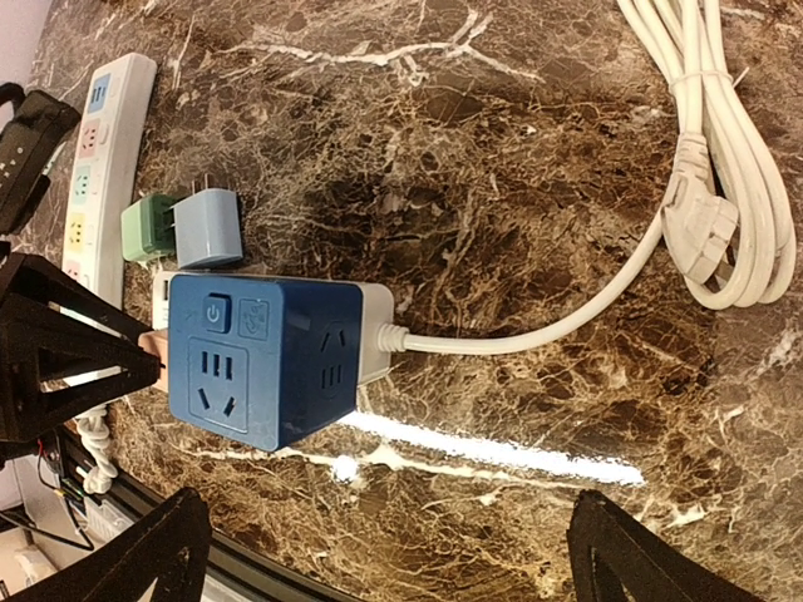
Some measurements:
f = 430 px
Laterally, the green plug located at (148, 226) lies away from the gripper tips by 165 millimeters to the left.
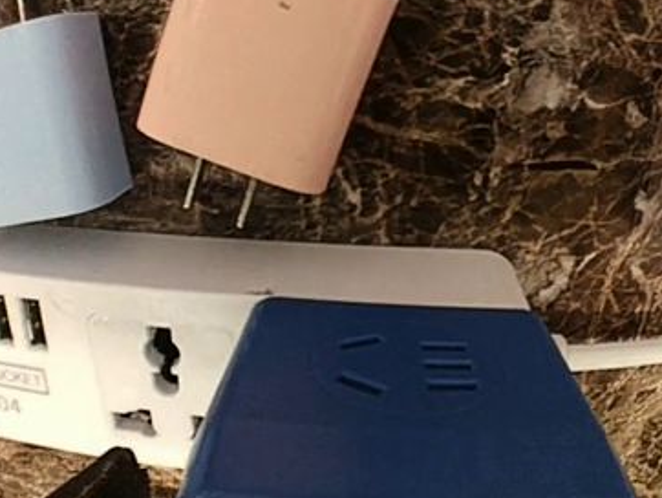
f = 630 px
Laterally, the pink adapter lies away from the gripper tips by 27 millimeters to the left.
